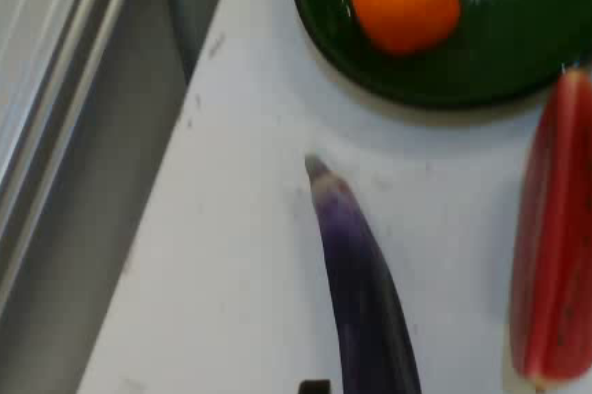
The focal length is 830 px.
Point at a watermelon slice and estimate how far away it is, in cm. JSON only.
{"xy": [572, 232], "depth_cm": 39.3}
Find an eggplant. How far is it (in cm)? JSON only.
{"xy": [368, 327], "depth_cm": 45.5}
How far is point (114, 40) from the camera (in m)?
0.66
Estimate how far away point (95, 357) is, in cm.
54.2
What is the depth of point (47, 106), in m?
0.61
